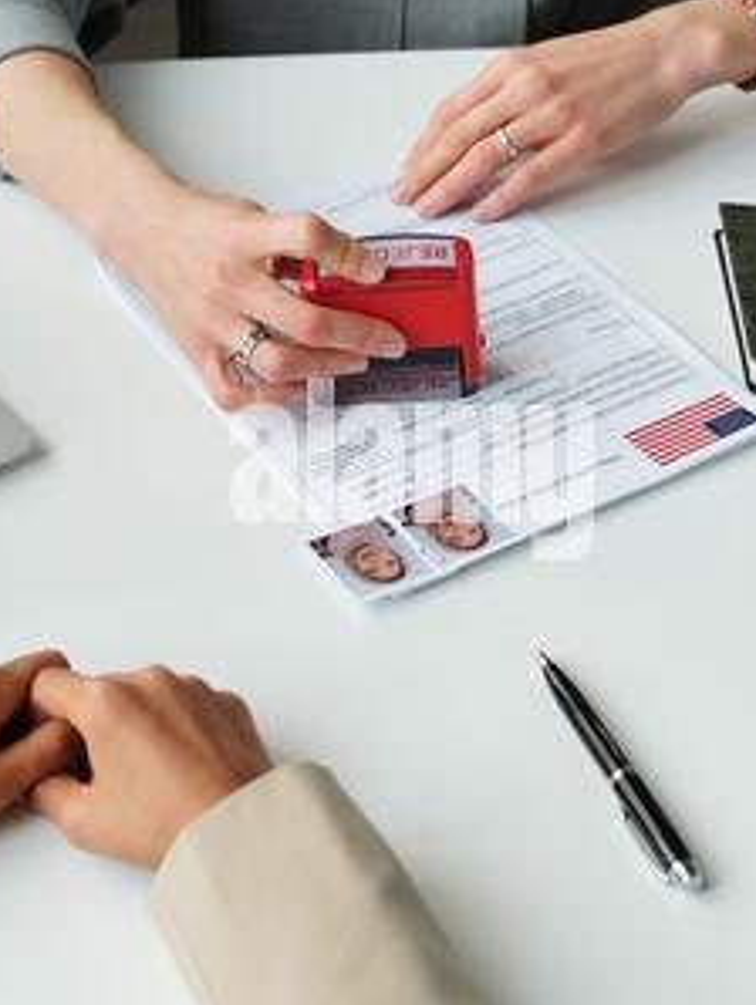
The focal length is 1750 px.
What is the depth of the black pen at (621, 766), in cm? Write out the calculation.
Edge pixels: (541, 655), (695, 891)
Real size parallel to the image plane ≈ 11.1 cm
Size in the image = √((695 - 541)² + (891 - 655)²) = 282 px
Depth = focal length × real size / size in the image = 1750 × 11.1 / 282 = 68.9 cm
